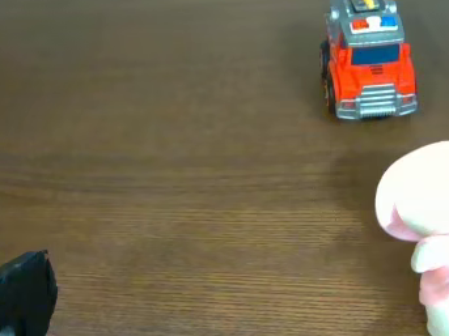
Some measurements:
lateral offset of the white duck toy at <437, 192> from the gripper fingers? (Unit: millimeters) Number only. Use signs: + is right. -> 91
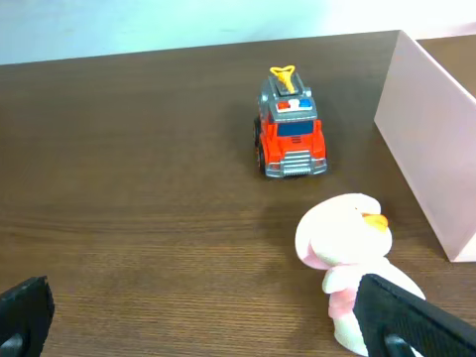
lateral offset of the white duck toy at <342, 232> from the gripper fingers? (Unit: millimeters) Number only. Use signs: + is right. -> 91
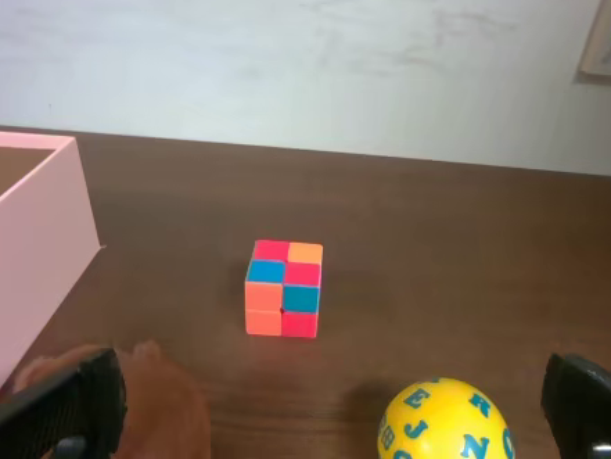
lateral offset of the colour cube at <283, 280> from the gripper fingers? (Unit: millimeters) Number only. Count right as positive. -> -39
